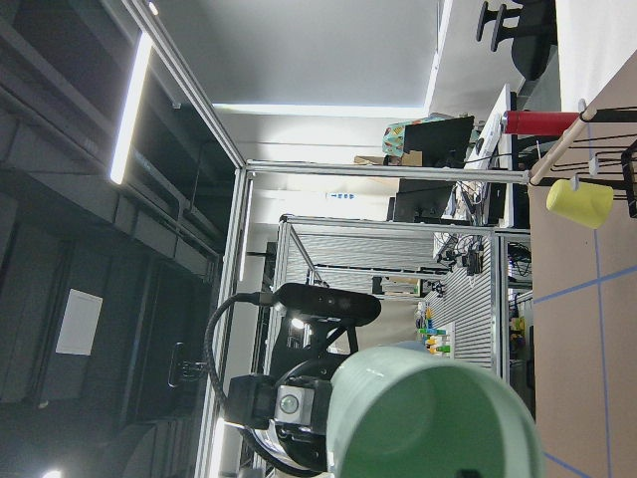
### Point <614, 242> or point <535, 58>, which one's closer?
point <614, 242>

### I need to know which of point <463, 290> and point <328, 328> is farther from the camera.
point <463, 290>

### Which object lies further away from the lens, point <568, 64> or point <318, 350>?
point <568, 64>

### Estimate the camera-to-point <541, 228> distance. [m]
1.30 metres

